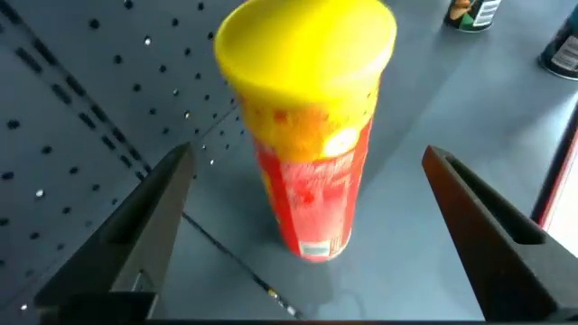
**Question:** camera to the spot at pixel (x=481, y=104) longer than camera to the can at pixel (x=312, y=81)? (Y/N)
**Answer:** Y

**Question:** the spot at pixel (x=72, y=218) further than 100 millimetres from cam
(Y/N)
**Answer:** Y

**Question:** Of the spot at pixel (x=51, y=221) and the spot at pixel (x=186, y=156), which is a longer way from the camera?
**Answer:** the spot at pixel (x=51, y=221)

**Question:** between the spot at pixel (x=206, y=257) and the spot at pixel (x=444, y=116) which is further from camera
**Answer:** the spot at pixel (x=444, y=116)

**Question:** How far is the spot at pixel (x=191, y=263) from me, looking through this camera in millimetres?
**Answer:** 283 millimetres

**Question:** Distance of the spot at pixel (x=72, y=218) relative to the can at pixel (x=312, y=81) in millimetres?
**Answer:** 244 millimetres

